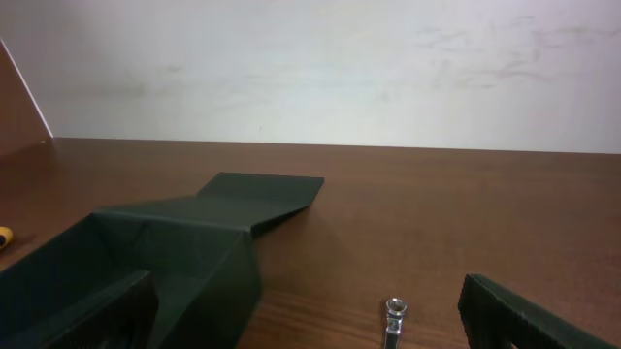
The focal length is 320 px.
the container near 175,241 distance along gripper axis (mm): 195
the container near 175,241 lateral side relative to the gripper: left
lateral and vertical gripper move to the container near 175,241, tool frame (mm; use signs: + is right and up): (-140, -130)
